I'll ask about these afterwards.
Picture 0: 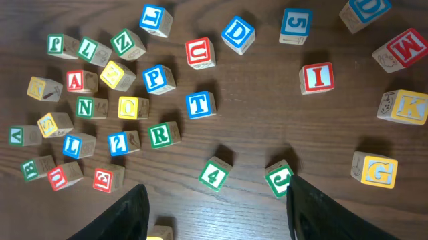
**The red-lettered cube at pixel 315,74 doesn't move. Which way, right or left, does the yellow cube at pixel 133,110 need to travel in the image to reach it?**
right

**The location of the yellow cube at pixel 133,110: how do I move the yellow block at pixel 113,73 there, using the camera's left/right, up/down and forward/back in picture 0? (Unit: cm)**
right 2.9 cm, then down 5.2 cm, then back 0.6 cm

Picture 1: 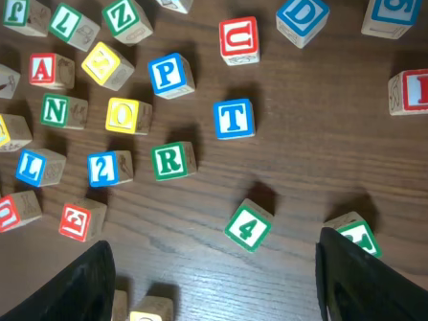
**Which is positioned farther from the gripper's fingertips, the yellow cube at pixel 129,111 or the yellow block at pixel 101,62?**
the yellow block

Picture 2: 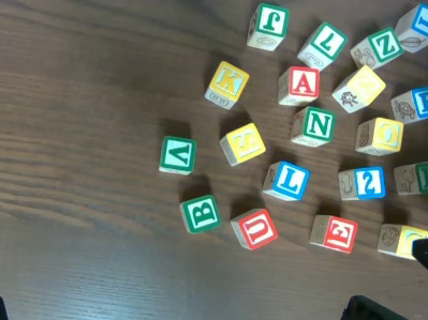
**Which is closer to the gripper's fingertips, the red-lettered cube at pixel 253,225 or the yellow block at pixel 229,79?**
the red-lettered cube

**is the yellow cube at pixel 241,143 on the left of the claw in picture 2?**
no

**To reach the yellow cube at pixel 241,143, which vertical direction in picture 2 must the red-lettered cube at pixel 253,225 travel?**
up

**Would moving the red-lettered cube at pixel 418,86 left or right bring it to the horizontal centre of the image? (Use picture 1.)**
left

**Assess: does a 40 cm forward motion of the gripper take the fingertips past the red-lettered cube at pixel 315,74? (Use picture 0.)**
yes

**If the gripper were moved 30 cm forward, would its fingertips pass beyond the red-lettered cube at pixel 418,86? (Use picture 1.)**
yes

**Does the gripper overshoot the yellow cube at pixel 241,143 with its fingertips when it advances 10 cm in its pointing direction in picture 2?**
no

